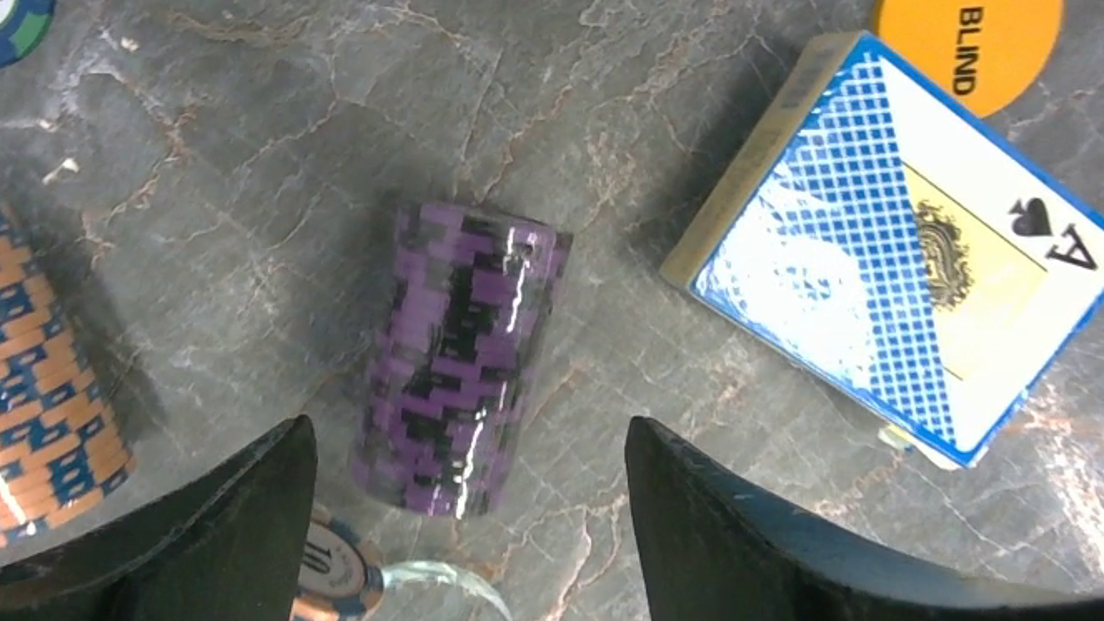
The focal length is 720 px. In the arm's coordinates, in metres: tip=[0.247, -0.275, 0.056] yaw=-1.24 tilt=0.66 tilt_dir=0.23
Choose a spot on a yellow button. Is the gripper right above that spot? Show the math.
Yellow button: pixel (969, 0)
Going straight down, the gripper lands at: (468, 426)
Gap right in the picture ≈ 0.126 m
Gap up in the picture ≈ 0.094 m
Picture right, in the arm's axes = (cos(yaw), sin(yaw)) = (cos(-1.24), sin(-1.24)) = (0.325, -0.946)
Picture up, in the arm's axes = (-sin(yaw), cos(yaw)) = (0.946, 0.325)
Move = gap right · picture right + gap up · picture up = 0.126 · (0.325, -0.946) + 0.094 · (0.946, 0.325) = (0.130, -0.089) m
Target = tip + move = (0.247, -0.275) + (0.130, -0.089) = (0.377, -0.364) m
Length of the move = √(0.130² + (-0.089)²) = 0.158 m
Lined up (within 0.02 m)? 0.158 ≥ 0.02, so no
